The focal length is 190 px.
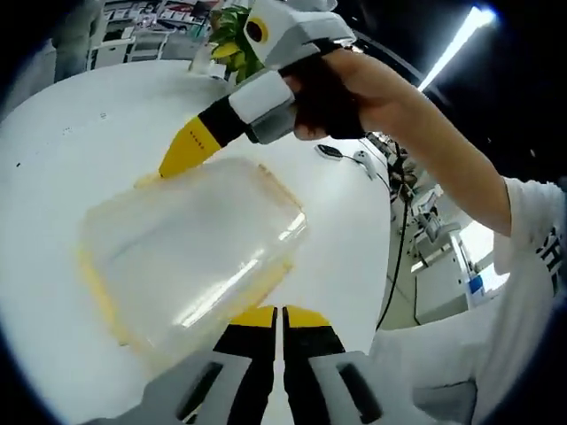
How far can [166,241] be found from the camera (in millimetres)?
163

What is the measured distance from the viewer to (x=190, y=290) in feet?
0.49

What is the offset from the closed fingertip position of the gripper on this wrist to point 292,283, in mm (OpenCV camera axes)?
(17, 25, 86)

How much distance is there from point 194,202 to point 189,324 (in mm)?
137

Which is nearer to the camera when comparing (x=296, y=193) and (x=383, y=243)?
(x=296, y=193)

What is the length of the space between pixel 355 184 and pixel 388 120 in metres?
0.42

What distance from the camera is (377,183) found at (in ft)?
2.19

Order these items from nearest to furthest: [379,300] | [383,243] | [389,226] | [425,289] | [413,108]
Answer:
[413,108]
[379,300]
[383,243]
[389,226]
[425,289]

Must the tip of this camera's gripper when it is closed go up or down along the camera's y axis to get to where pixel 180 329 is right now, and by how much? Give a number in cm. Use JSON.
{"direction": "down", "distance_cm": 4.3}

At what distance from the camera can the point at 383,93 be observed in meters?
0.09

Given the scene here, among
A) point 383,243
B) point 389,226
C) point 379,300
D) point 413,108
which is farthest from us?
point 389,226

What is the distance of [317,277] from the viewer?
0.770ft

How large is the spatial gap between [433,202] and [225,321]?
326.9 cm

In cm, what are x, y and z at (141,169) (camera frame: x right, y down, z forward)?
(-18.0, -6.4, 18.7)

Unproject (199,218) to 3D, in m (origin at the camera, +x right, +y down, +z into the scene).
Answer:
(-0.091, -0.001, 0.199)

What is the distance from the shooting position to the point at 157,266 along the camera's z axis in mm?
143

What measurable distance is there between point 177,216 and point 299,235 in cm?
16.2

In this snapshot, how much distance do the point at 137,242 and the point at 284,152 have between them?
1.106 ft

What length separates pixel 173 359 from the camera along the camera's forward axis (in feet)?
0.33

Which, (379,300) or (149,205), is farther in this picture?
(379,300)

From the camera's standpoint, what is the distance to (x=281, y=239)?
0.24 m

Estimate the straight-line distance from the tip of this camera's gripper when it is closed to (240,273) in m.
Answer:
0.07

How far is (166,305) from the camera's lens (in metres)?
0.13

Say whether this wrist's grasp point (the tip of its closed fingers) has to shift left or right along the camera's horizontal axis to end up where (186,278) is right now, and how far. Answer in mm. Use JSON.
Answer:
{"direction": "left", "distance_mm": 85}

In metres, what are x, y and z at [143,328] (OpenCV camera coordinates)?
(-0.113, 0.090, 0.104)

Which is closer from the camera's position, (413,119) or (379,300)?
(413,119)

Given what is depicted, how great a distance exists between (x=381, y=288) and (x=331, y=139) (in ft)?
1.94
